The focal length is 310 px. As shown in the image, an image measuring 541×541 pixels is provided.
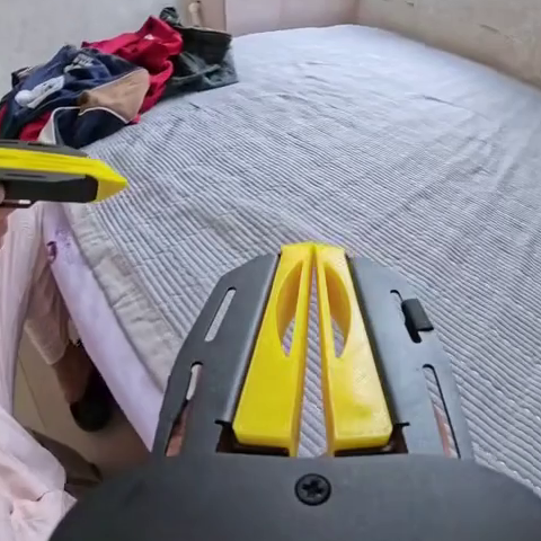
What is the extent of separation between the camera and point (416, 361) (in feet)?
0.230

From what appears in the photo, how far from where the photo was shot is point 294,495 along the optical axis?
46 mm

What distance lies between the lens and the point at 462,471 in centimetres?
4.4

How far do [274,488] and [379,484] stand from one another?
0.059 ft

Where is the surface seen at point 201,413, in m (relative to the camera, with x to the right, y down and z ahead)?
(-0.016, 0.032, 0.067)

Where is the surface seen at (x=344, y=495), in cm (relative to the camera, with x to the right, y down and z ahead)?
(1.1, 3.8, 4.5)

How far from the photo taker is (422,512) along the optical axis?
40 mm

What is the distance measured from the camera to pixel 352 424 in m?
0.062

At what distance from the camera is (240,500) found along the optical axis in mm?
46

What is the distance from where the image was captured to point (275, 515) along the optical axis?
4.4 centimetres

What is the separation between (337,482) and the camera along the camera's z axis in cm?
4.7

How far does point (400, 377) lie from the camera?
0.222 ft

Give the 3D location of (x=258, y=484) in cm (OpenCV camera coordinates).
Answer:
(-0.3, 3.7, 4.8)
